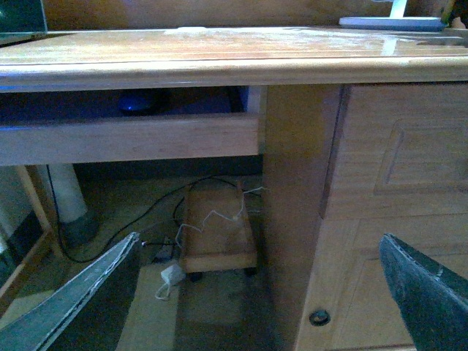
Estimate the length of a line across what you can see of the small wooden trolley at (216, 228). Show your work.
Actual size ≈ 22.6 cm
Opposite edges: (183, 231), (250, 226)
Size in the image = √((250 - 183)² + (231 - 226)²) = 67 px
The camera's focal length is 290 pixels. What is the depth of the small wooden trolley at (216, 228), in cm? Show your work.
Depth = focal length × actual size / size in the image = 290 × 22.6 / 67 = 97.8 cm
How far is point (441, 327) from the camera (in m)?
0.075
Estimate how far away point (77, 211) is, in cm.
105.8
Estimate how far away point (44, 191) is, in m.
0.973
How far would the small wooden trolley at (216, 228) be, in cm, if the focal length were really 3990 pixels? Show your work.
Depth = focal length × actual size / size in the image = 3990 × 22.6 / 67 = 1345.9 cm
